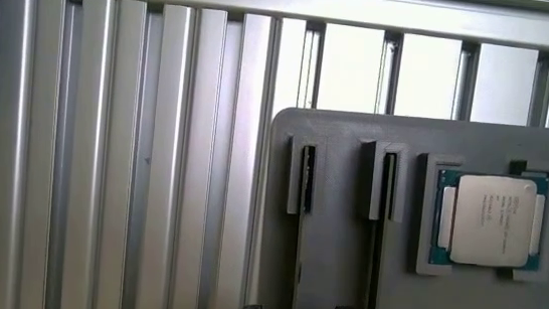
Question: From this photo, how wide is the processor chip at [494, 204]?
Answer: 1.5 inches

